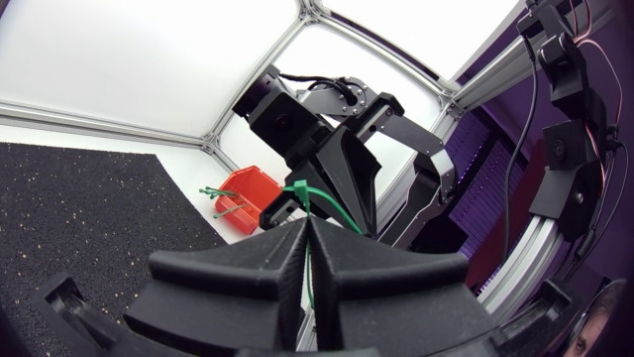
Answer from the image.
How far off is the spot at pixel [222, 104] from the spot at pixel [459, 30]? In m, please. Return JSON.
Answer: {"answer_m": 0.897}
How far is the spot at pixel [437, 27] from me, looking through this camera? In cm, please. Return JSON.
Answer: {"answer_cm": 47.9}
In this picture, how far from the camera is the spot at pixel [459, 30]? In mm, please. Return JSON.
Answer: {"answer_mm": 422}
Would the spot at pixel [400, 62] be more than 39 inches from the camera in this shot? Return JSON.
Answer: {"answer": false}
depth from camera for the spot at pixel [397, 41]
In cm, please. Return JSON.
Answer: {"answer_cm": 68.2}
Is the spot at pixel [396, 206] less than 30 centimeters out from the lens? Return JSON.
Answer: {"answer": false}
